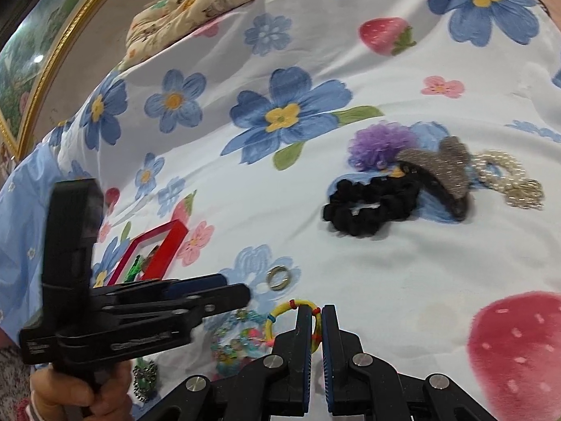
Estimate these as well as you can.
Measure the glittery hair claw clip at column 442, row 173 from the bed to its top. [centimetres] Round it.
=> 3 cm
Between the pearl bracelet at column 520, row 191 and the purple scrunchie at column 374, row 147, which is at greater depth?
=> The purple scrunchie
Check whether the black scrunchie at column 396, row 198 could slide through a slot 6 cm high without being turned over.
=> Yes
